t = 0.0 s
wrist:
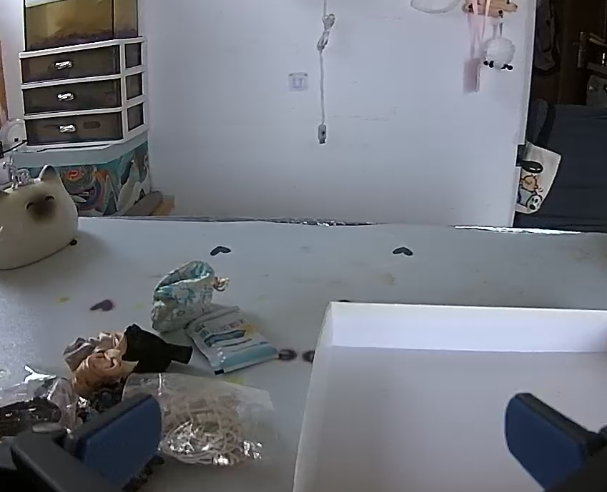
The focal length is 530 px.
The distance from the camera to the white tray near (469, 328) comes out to 50 cm.
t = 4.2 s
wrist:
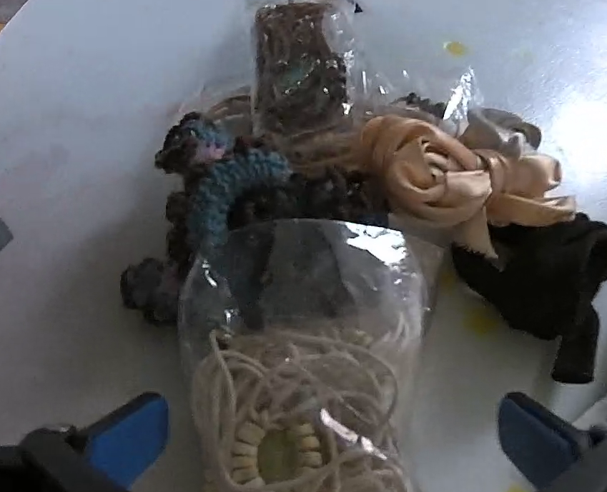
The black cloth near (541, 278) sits 19 cm from the camera.
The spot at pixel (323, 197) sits 17 cm from the camera.
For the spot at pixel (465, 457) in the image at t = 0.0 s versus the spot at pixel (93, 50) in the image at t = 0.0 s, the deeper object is the spot at pixel (93, 50) in the image at t = 0.0 s.
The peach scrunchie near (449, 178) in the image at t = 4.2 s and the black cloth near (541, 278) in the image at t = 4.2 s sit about 6 cm from each other.
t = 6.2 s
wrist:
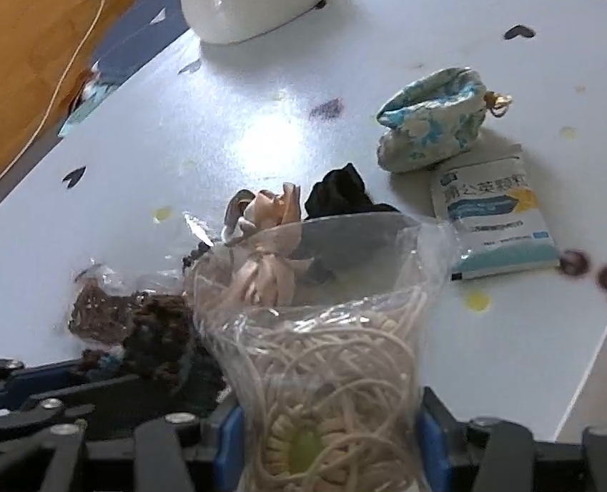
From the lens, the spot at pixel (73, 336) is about 36 cm away.
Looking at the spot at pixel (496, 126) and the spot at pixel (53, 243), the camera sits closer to the spot at pixel (496, 126).
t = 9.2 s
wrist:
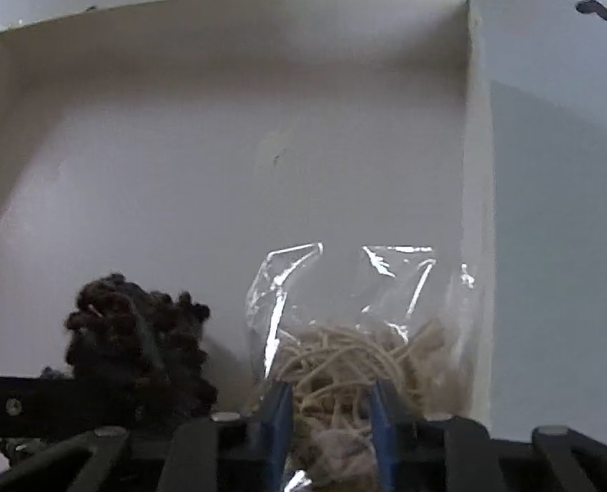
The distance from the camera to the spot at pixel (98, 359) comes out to 16 cm.
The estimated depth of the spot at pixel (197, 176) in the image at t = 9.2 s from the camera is 26 cm.
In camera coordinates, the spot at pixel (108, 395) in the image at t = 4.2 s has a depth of 18 cm.
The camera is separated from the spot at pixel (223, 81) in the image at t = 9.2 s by 30 cm.
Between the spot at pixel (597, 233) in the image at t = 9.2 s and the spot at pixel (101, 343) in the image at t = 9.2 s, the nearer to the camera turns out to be the spot at pixel (101, 343) in the image at t = 9.2 s.
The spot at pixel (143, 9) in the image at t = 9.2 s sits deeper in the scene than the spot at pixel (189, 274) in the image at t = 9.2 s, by 5 cm.
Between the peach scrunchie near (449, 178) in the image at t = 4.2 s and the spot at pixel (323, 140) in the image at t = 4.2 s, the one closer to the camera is the peach scrunchie near (449, 178) in the image at t = 4.2 s.
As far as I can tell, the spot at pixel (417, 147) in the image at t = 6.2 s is 32 cm from the camera.
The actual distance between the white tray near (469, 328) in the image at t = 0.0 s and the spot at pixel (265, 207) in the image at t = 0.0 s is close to 121 cm.
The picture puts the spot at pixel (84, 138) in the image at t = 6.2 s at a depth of 55 cm.
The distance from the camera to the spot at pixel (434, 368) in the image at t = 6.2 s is 27 cm.
